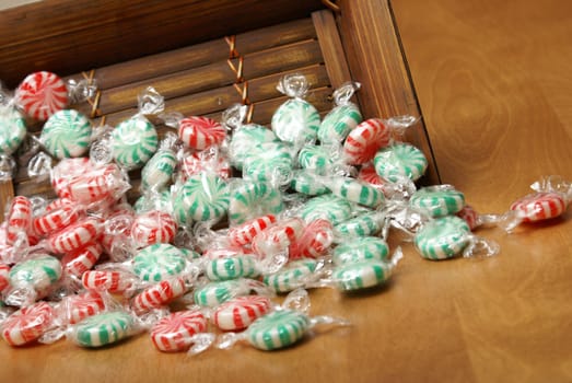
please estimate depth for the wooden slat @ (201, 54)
581 millimetres

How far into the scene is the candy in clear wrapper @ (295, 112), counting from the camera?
551 millimetres

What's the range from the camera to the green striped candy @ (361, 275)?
440 millimetres

